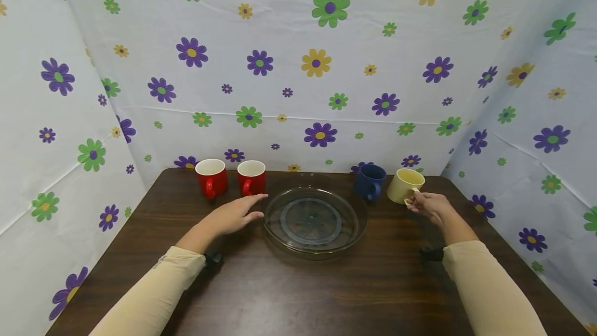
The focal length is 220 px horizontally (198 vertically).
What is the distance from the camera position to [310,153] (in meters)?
0.72

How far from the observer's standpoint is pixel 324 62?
0.54m

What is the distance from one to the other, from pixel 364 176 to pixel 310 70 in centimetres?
34.8

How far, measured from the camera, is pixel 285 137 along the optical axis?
68.0 centimetres

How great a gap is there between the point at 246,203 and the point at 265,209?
0.379 ft

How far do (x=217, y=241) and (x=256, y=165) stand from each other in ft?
0.79

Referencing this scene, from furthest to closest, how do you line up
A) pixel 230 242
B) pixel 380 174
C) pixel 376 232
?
pixel 380 174 → pixel 376 232 → pixel 230 242

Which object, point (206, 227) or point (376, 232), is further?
point (376, 232)

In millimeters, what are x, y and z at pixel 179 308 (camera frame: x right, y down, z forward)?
(-223, 293, 416)

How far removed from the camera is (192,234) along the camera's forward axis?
1.393ft

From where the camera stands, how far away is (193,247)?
1.326ft

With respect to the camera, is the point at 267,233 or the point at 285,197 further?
the point at 285,197

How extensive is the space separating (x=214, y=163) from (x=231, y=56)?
1.000ft

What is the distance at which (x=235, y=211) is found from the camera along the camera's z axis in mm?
484

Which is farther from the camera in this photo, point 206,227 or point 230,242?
point 230,242

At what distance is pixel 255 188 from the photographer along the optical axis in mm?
618

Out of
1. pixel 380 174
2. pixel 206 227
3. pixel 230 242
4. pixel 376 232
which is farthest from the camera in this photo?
pixel 380 174

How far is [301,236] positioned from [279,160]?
0.29 meters

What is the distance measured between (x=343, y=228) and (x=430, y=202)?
0.755 ft

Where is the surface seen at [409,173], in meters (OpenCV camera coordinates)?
(0.327, 0.020, 0.663)

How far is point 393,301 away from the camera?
455 millimetres

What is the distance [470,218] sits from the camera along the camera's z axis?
0.68m

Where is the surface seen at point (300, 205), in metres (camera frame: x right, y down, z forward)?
(0.006, 0.124, 0.659)
